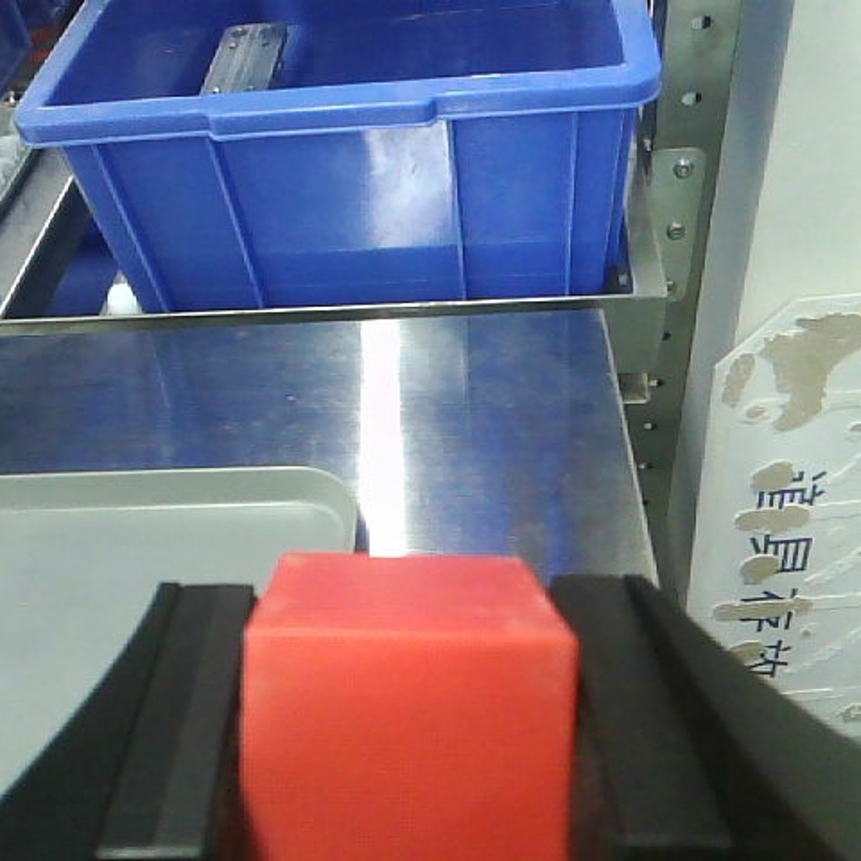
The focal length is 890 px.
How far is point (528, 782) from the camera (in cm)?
9.1
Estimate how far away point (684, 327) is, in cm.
74.1
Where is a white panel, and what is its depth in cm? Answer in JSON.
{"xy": [849, 501], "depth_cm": 93.3}
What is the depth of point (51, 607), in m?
0.410
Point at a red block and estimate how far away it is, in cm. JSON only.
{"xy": [400, 718], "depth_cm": 8.9}
